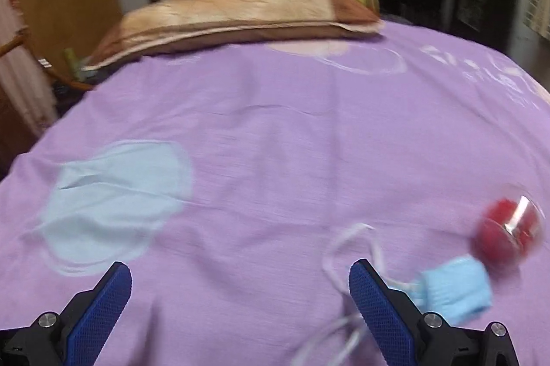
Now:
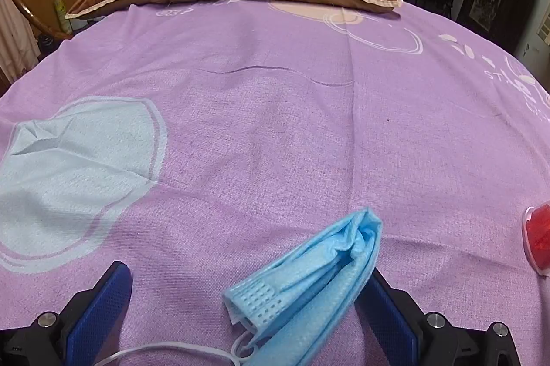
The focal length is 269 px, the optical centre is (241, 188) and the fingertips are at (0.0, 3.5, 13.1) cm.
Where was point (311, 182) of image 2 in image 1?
[303, 190]
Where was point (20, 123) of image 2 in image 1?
[64, 164]
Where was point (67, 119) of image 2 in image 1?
[105, 159]
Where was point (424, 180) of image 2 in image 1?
[399, 178]
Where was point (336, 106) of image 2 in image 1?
[321, 130]
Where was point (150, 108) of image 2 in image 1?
[174, 147]
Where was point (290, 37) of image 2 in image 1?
[284, 76]
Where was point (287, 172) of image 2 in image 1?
[284, 185]
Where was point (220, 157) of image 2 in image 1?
[233, 179]
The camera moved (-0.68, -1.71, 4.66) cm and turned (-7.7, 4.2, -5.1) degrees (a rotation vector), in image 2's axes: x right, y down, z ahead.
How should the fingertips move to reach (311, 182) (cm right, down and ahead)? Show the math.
Same point in image 1: (303, 190)
Lens distortion: small
Corrected for the turn = (303, 190) rotated by (7.7, -4.2, 5.1) degrees = (284, 159)
Shift in x = 284 - 311 = -27 px
Pixels from centre = 284 - 241 = 43 px
Depth = (focal length · move right - pixels from centre · move ahead) / shift = (269 · (-0.68) - 43 · 4.66) / (-27) = (-182.92 - 200.38) / (-27) = -383.3 / (-27) = 14.2 cm
Right of the camera = (x - centre x) · depth / focal length = (311 - 241) · 14.2 / 269 = 3.7 cm
Down from the camera = (y - centre y) · depth / focal length = (182 - 188) · 14.2 / 269 = -0.3 cm
Offset = (right, down, depth) - fingertips = (3.7, -0.3, 14.2) - (0.0, 3.5, 13.1) = (3.7, -3.8, 1.1) cm
Between the fingers? no
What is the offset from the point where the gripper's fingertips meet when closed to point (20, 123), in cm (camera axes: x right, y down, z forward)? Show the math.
Same point in image 1: (64, 164)
Lens distortion: too large to triangulate
Depth ≈ 17.2 cm
Right of the camera ≈ -19.4 cm
Down from the camera ≈ -5.7 cm
Offset = (right, down, depth) - fingertips = (-19.4, -5.7, 17.2) - (0.0, 3.5, 13.1) = (-19.4, -9.2, 4.1) cm
Between the fingers? no
